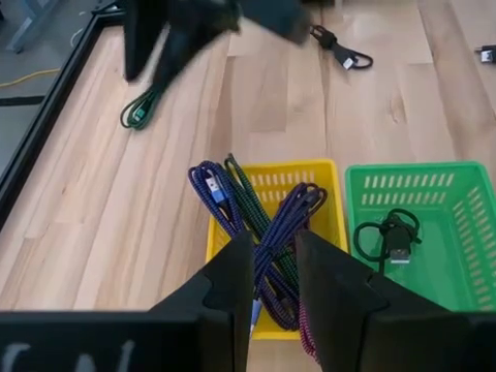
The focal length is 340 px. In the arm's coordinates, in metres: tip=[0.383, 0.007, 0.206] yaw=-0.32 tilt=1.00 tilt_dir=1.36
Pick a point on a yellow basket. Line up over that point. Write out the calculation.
Yellow basket: at (275, 179)
Where the gripper would land: (304, 360)
Gap right in the picture ≈ -0.010 m
Gap up in the picture ≈ 0.148 m
Picture right, in the arm's axes = (cos(yaw), sin(yaw)) = (cos(-0.32), sin(-0.32)) = (0.949, -0.315)
Picture up, in the arm's axes = (-sin(yaw), cos(yaw)) = (0.315, 0.949)
Move = gap right × picture right + gap up × picture up = -0.010 × (0.949, -0.315) + 0.148 × (0.315, 0.949) = (0.037, 0.144) m
Goal = tip + move = (0.383, 0.007) + (0.037, 0.144) = (0.420, 0.151) m
Length of the move = √(0.037² + 0.144²) = 0.149 m
Lined up already (within 0.02 m)? 0.149 ≥ 0.02, so no
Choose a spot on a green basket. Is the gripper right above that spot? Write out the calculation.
Green basket: at (463, 272)
Where the gripper would land: (304, 360)
Gap right in the picture ≈ 0.144 m
Gap up in the picture ≈ 0.062 m
Picture right, in the arm's axes = (cos(yaw), sin(yaw)) = (cos(-0.32), sin(-0.32)) = (0.949, -0.315)
Picture up, in the arm's axes = (-sin(yaw), cos(yaw)) = (0.315, 0.949)
Move = gap right × picture right + gap up × picture up = 0.144 × (0.949, -0.315) + 0.062 × (0.315, 0.949) = (0.156, 0.013) m
Goal = tip + move = (0.383, 0.007) + (0.156, 0.013) = (0.539, 0.020) m
Length of the move = √(0.156² + 0.013²) = 0.157 m
Lined up (within 0.02 m)? 0.157 ≥ 0.02, so no
